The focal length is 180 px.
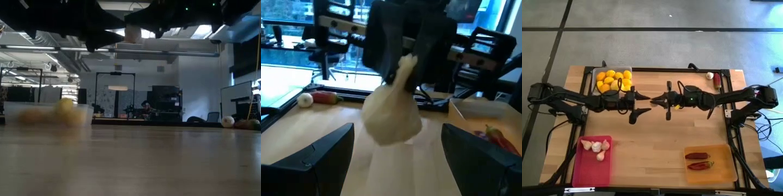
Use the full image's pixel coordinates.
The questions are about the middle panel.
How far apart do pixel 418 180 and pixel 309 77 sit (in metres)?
3.220

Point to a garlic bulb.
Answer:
[392, 117]

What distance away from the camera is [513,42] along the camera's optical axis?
0.541 ft

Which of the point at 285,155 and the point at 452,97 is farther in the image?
the point at 452,97

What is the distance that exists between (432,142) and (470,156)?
400 millimetres

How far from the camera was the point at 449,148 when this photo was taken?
9.5 cm

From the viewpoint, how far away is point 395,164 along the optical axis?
1.247 ft

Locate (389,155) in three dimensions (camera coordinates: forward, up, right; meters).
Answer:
(0.404, -0.132, -0.005)

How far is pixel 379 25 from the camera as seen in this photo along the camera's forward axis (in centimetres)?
14.7

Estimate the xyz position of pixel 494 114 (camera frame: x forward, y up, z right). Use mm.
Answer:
(596, -53, 343)

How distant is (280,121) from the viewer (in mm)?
478

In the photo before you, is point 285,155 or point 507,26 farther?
point 507,26

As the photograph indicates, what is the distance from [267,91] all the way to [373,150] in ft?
8.980

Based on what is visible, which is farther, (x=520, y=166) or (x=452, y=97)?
(x=452, y=97)

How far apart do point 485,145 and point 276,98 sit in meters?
2.786

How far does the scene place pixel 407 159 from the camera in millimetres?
397

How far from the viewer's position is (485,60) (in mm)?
169

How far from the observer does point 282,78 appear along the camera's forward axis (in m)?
2.994
